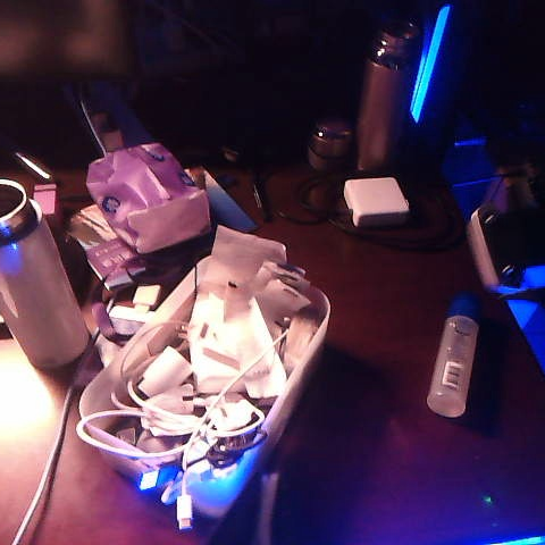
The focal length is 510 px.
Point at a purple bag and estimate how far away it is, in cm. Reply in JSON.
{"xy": [151, 201], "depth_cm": 60.2}
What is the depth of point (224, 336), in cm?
49.5
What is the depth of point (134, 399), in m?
0.449
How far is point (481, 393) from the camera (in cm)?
56.4
